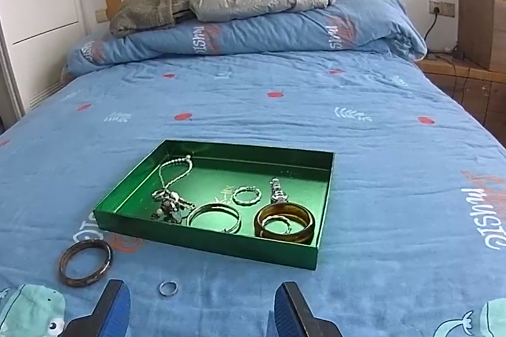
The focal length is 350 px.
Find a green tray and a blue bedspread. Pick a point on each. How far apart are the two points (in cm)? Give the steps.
Green tray: at (223, 167), depth ~ 57.6 cm
Blue bedspread: at (450, 259), depth ~ 33.8 cm
Gap in the image plane ~ 29.0 cm
Depth gap = 57.6 - 33.8 = 23.8 cm
Distance = sqrt(gap in the image plane**2 + depth gap**2) = sqrt(29.0**2 + 23.8**2) = 37.5 cm
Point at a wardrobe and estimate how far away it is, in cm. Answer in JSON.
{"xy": [29, 63], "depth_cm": 150.5}
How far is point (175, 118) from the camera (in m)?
0.80
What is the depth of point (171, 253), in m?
0.42
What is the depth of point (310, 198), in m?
0.48
